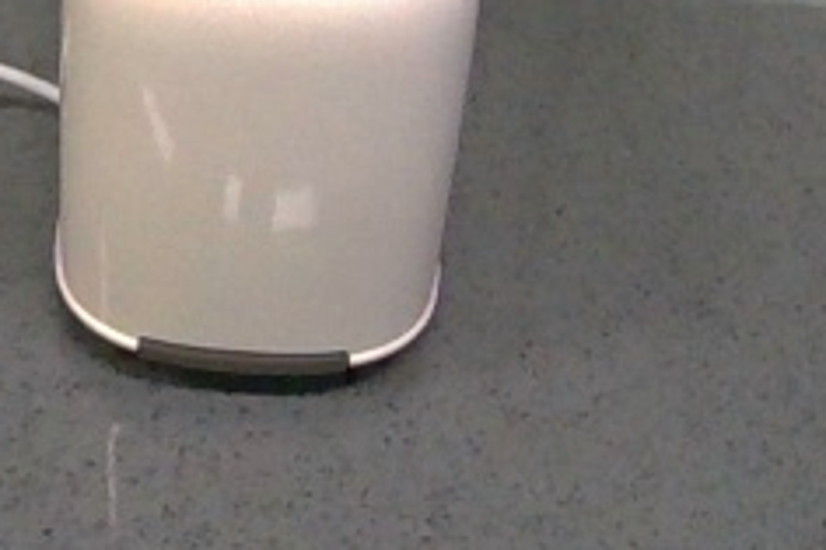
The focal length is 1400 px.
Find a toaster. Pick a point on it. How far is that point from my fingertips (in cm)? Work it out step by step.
Where the fingertips would meet: at (374, 355), depth ≈ 10.2 cm
Toaster: at (271, 71), depth ≈ 40.3 cm
Forward = object depth − fingertip depth = 40.3 − 10.2 = 30.1 cm
Right of the fingertips ≈ 0.1 cm
Down from the fingertips ≈ -2.7 cm
Straight-line distance = √(forward² + right² + down²) = √(30.1² + 0.1² + (-2.7)²) = 30.2 cm
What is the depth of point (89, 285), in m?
0.465
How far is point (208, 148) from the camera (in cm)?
41.9
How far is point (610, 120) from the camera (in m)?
0.630
